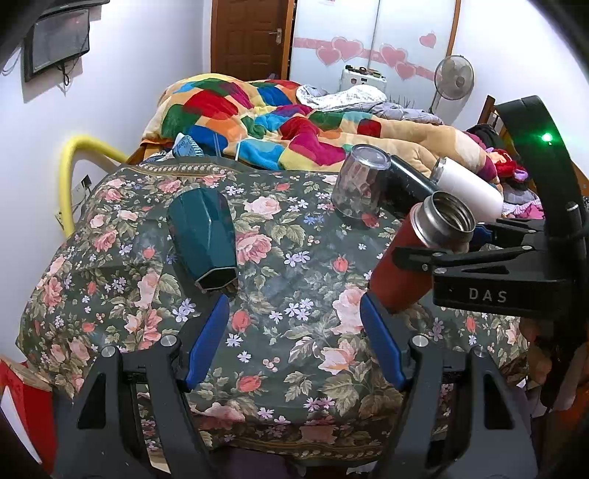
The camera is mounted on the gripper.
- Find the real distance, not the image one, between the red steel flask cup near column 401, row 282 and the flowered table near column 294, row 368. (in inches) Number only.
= 4.8
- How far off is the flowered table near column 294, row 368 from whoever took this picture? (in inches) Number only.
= 7.1
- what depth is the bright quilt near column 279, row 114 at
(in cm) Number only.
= 73.8
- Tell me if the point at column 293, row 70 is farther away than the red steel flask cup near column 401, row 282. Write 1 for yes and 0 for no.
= 1
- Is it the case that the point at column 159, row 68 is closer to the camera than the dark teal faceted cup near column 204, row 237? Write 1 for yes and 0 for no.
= 0
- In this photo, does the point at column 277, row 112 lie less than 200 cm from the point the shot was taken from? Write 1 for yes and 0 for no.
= 1
